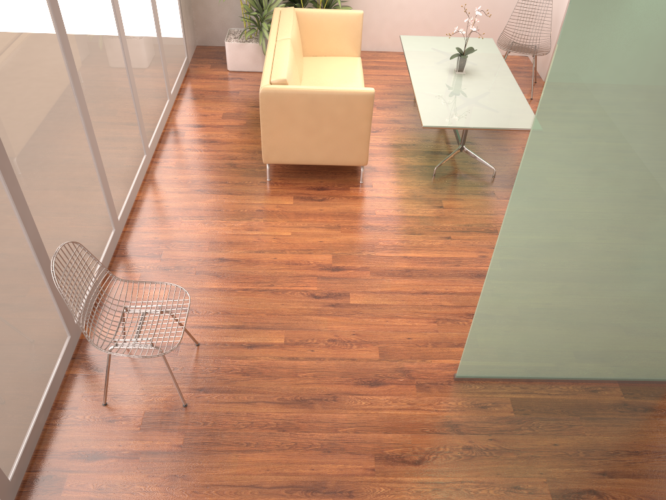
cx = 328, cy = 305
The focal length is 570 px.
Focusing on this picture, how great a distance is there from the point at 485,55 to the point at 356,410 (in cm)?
394

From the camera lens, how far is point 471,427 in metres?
3.16

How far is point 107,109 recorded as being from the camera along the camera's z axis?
3.91 m

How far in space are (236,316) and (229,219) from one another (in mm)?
1052

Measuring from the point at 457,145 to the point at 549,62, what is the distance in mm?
1916

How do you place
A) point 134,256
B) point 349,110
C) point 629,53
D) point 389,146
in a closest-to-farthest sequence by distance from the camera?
point 629,53, point 134,256, point 349,110, point 389,146

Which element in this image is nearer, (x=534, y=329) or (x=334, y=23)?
(x=534, y=329)

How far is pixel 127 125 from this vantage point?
14.2 feet

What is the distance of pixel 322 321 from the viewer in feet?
12.1

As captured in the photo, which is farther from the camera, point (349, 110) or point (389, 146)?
point (389, 146)

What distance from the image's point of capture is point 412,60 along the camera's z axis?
17.4 feet

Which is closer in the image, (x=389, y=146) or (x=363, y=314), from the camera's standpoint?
(x=363, y=314)

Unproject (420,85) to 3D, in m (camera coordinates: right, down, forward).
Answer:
(0.79, -1.89, 4.92)

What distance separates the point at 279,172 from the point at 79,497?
120 inches

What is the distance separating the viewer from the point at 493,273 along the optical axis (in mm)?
2798

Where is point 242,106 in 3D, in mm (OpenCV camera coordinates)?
(-858, -1993, 5745)

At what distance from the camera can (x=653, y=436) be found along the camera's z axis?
10.4ft

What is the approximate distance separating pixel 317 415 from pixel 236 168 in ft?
8.52

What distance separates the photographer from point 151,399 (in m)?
3.22

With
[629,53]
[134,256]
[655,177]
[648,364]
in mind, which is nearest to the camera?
[629,53]

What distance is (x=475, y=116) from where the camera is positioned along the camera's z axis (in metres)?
4.55

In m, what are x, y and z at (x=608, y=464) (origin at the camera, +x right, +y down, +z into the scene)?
(1.47, 0.84, 3.03)

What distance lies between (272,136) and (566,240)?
8.62 feet
